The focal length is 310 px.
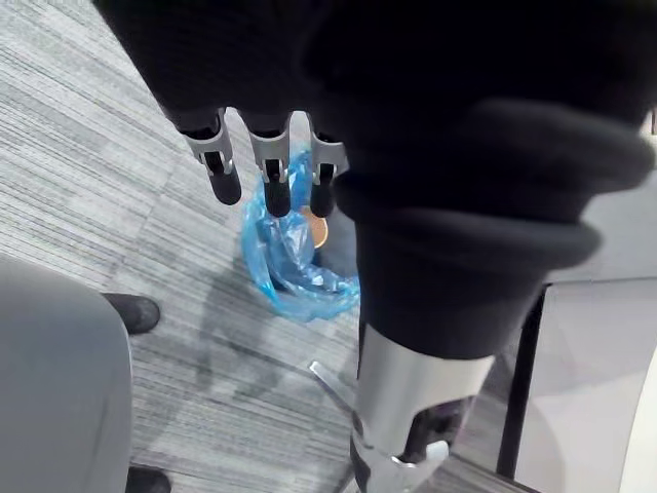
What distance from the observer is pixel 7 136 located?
1.491ft

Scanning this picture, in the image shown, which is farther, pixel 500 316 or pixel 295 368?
pixel 295 368

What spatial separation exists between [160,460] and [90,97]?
609 millimetres

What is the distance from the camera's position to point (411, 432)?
0.078 metres

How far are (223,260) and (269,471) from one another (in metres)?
0.412

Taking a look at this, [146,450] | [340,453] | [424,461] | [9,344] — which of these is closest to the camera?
[424,461]

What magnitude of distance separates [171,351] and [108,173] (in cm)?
31.6

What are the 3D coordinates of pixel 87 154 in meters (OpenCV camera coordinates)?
(-0.403, -0.162, 0.501)

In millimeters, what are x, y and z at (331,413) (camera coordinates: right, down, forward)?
(-13, 338, 661)

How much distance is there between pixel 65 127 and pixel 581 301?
1282 mm

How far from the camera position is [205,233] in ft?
1.885

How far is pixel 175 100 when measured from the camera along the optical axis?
0.079m

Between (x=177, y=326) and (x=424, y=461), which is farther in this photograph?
(x=177, y=326)

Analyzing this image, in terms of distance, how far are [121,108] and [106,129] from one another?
4.7 centimetres

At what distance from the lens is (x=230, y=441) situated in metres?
0.561

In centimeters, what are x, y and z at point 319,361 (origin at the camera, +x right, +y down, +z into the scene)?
(-3.7, 22.6, 66.1)

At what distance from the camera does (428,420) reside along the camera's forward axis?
0.076m

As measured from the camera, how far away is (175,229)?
1.806 ft

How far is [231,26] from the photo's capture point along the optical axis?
0.055 m

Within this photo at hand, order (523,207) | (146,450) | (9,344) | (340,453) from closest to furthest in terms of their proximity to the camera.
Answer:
(523,207) < (9,344) < (146,450) < (340,453)

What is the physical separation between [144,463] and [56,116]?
0.570 metres

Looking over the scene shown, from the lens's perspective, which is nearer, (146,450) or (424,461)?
(424,461)

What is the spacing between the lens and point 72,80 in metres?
0.500
